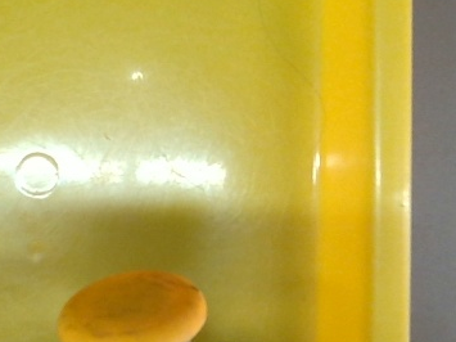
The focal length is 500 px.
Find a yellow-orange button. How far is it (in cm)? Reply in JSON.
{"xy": [127, 320], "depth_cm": 13.3}
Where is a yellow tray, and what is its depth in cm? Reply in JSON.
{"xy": [55, 88], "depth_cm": 18.6}
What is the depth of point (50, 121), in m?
0.19
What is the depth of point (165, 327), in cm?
13.0
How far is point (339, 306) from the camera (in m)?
0.19
